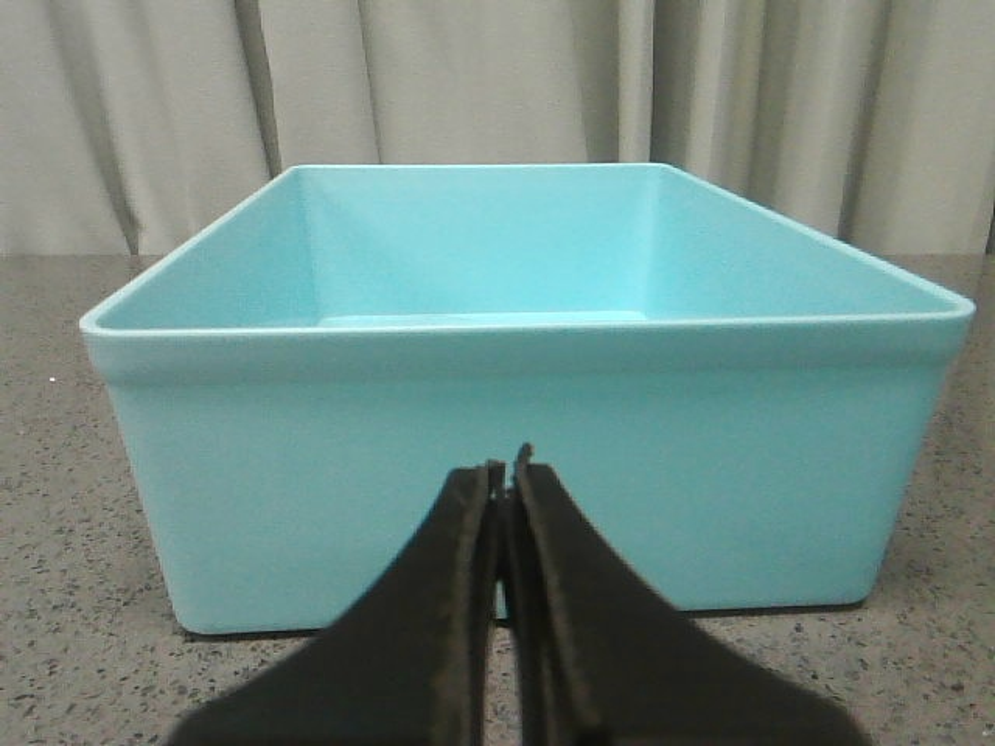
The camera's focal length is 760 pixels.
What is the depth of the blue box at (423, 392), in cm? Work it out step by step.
Actual size ≈ 21.9 cm
Edge pixels: (114, 407), (948, 368)
Size in pixels = √((948 - 114)² + (407 - 368)²) = 835 px
Distance = focal length · actual size / size in pixels = 760 · 21.9 / 835 = 19.9 cm
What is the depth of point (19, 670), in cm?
22.0
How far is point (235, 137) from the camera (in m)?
0.637
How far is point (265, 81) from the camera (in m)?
0.636
